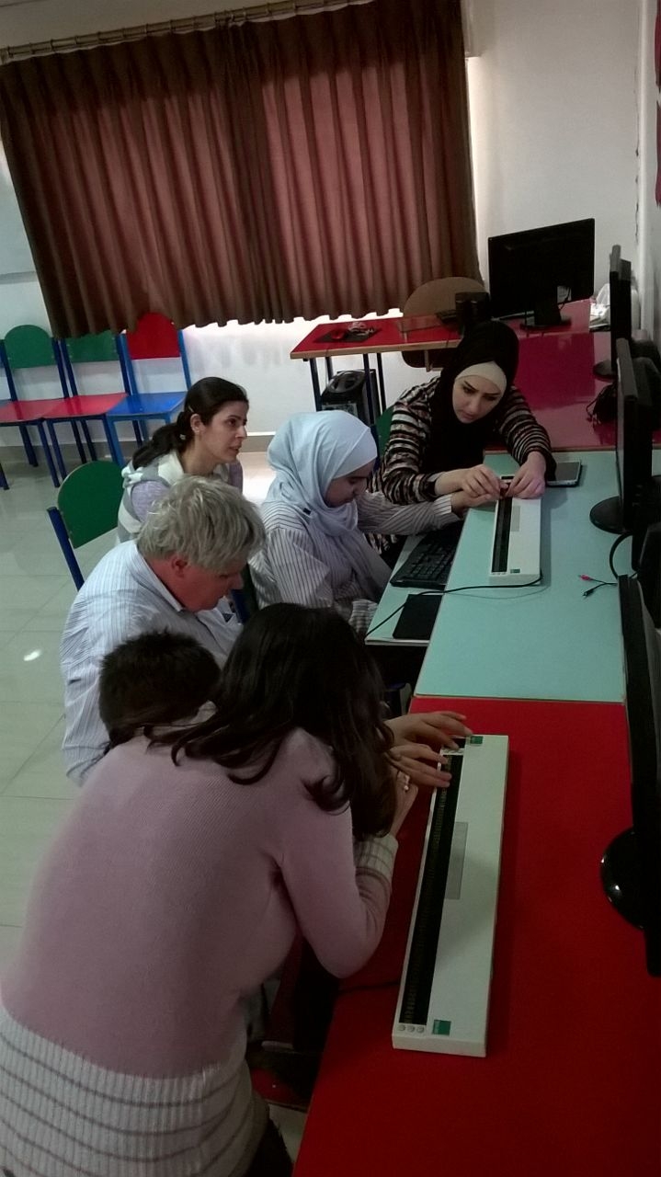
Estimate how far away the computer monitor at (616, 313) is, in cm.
230.7
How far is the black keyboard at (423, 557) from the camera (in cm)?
210.9
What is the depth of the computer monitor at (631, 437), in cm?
162.2
